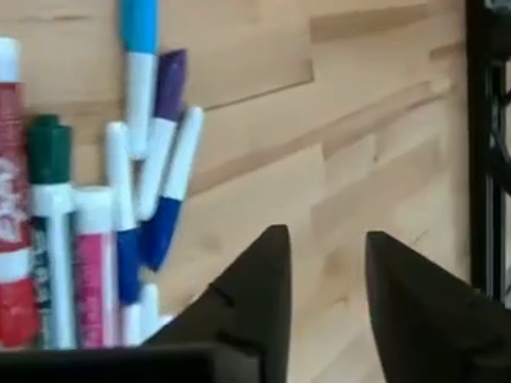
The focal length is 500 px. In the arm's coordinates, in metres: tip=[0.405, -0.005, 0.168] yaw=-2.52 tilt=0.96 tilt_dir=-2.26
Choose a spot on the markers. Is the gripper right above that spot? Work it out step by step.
Markers: pixel (41, 215)
Going straight down, the gripper lands at: (26, 187)
Offset right in the picture: about 0.005 m
Offset up in the picture: about -0.012 m
Picture right, in the arm's axes = (cos(yaw), sin(yaw)) = (cos(-2.52), sin(-2.52)) = (-0.813, -0.582)
Picture up, in the arm's axes = (-sin(yaw), cos(yaw)) = (0.582, -0.813)
Move = offset right * picture right + offset up * picture up = 0.005 * (-0.813, -0.582) + (-0.012) * (0.582, -0.813) = (-0.011, 0.007) m
Goal = tip + move = (0.405, -0.005) + (-0.011, 0.007) = (0.394, 0.002) m
Distance to move = sqrt((-0.011)^2 + 0.007^2) = 0.013 m
Lined up (within 0.02 m)? 0.013 < 0.02, so yes
